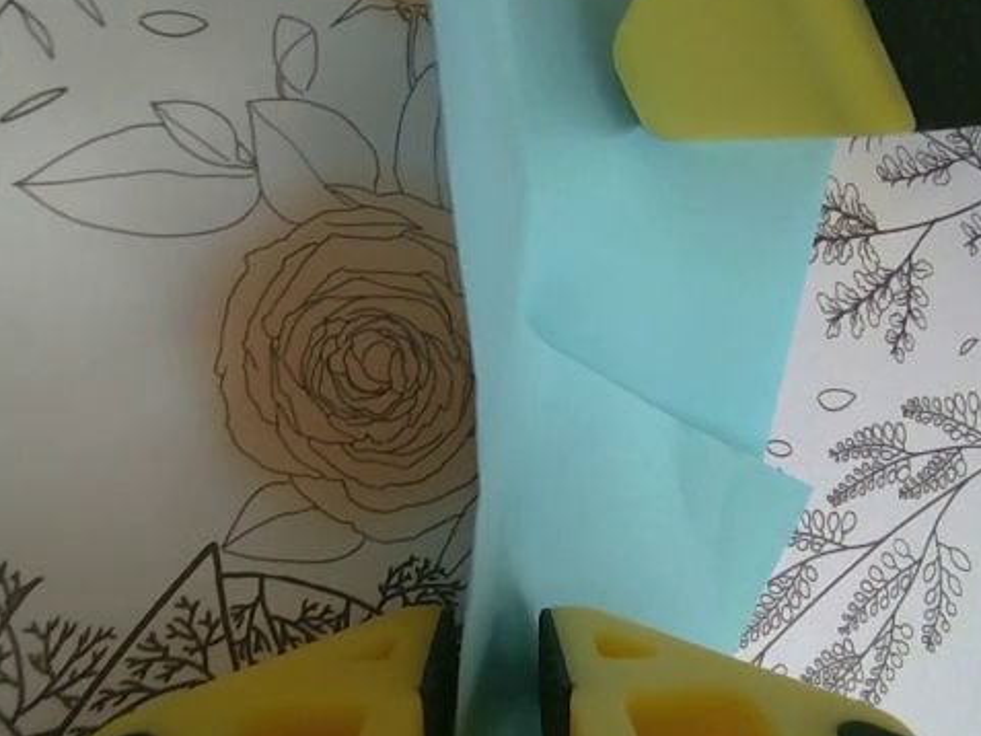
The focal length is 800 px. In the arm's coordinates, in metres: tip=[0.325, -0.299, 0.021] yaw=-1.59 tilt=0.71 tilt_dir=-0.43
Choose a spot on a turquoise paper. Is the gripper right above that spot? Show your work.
Turquoise paper: pixel (632, 264)
Spot straight below the gripper: (489, 637)
Error right in the image: about 0.022 m
Error up in the image: about 0.048 m
Image right, in the arm's axes = (cos(yaw), sin(yaw)) = (cos(-1.59), sin(-1.59)) = (-0.019, -1.000)
Image up, in the arm's axes = (-sin(yaw), cos(yaw)) = (1.000, -0.019)
Move = error right * image right + error up * image up = 0.022 * (-0.019, -1.000) + 0.048 * (1.000, -0.019) = (0.048, -0.023) m
Target = tip + move = (0.325, -0.299) + (0.048, -0.023) = (0.373, -0.322) m
Length of the move = sqrt(0.048^2 + (-0.023)^2) = 0.053 m
Lined up (within 0.02 m)? 0.053 >= 0.02, so no
